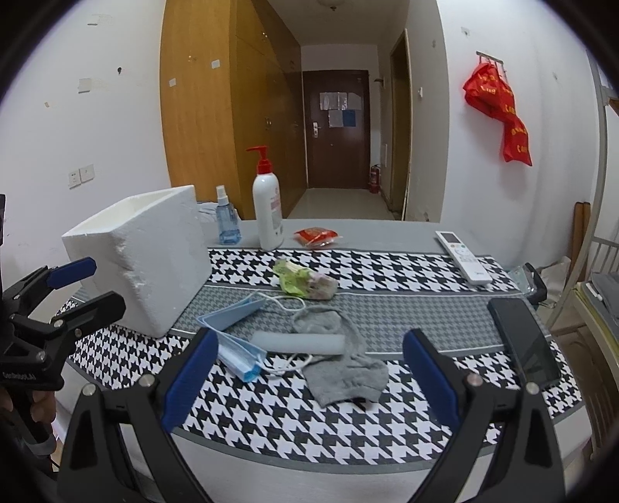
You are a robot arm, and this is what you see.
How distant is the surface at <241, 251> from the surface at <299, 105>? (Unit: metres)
Looks like 3.443 metres.
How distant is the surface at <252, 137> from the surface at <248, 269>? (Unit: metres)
Looks like 1.518 metres.
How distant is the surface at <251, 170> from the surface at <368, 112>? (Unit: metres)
Looks like 2.585 metres.
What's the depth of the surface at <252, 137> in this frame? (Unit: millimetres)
1549 millimetres from the camera.
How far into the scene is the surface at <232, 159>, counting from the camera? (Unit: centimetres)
Somewhere near 135.9 centimetres.
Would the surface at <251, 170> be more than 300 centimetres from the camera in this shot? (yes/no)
No.
